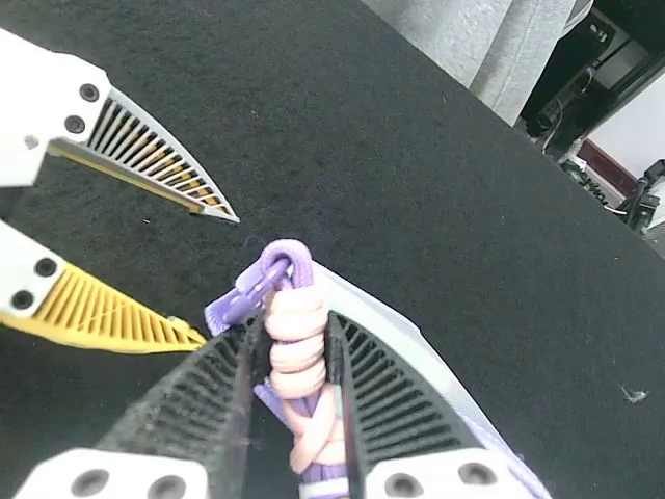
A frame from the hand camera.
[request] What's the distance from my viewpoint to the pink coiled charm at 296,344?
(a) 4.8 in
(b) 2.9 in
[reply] a
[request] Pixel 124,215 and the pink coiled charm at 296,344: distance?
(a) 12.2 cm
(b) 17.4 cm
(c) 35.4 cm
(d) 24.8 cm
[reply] d
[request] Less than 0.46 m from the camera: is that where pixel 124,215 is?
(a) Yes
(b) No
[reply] a
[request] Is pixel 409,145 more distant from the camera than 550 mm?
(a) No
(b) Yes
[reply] a
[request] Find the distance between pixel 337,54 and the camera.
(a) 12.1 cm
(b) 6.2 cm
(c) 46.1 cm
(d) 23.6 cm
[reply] c
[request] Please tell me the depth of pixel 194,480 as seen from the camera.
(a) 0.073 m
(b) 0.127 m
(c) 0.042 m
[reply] a
